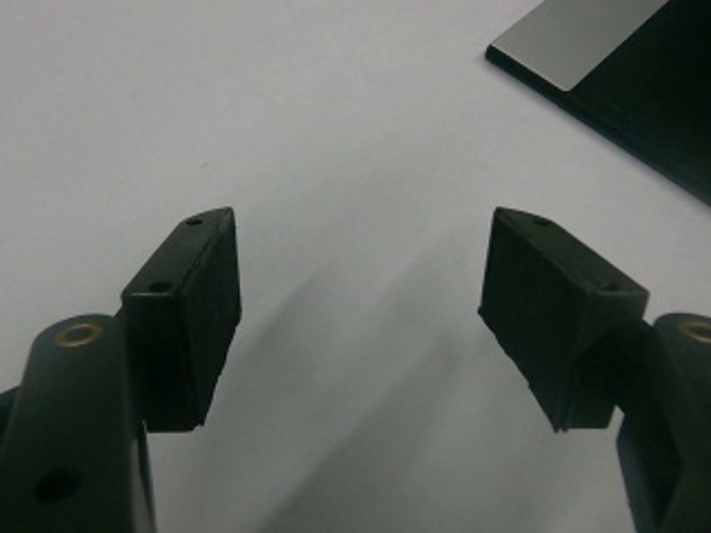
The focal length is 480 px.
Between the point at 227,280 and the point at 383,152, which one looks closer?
the point at 227,280

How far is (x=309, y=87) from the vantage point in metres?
0.155

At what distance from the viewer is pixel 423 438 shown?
10.9cm

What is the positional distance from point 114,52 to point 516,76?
0.445 ft

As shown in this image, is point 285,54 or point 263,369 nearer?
point 263,369

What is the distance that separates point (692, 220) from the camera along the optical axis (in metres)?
0.136

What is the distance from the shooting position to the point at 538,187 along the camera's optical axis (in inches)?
5.50

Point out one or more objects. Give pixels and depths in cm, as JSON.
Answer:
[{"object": "plate", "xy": [665, 92], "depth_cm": 15.4}]

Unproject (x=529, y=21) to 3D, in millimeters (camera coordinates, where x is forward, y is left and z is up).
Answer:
(170, -61, 86)

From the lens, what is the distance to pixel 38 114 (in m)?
0.148

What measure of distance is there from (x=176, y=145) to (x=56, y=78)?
5.3 cm

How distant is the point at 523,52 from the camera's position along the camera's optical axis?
0.160 metres

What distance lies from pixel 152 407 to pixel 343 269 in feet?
0.205

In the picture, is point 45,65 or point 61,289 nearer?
point 61,289

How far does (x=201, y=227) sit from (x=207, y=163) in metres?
0.056

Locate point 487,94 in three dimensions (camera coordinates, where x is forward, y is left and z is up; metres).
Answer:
(0.155, -0.042, 0.055)

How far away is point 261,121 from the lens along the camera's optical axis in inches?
5.84

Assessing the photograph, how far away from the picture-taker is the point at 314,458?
0.349 ft
